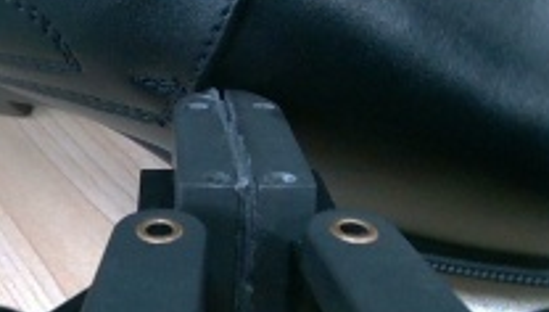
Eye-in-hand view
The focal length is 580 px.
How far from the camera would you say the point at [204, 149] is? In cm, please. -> 8.4
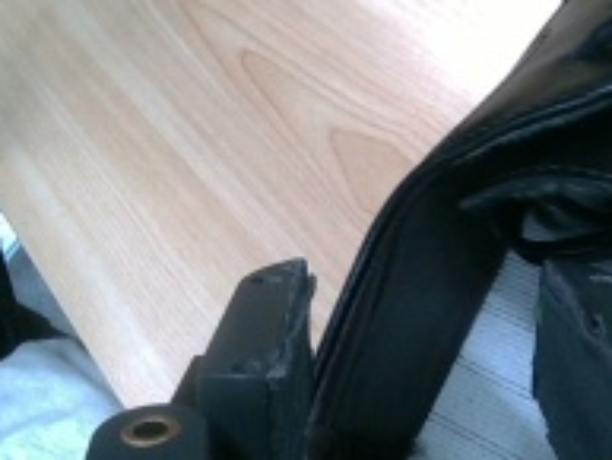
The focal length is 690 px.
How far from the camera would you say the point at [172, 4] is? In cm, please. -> 30.9
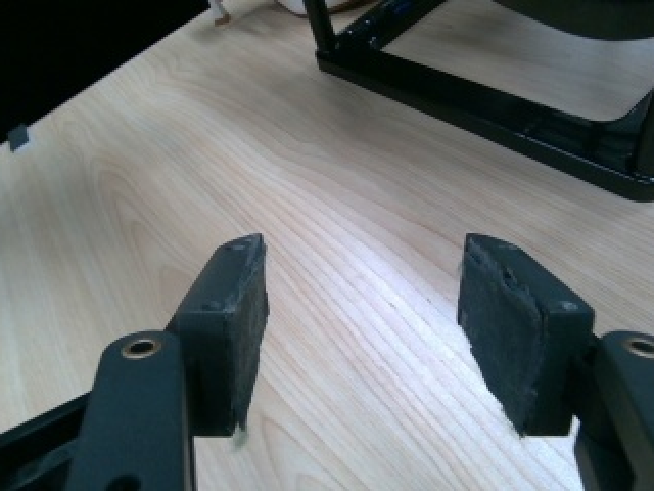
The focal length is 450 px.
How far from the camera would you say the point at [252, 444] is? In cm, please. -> 19.7
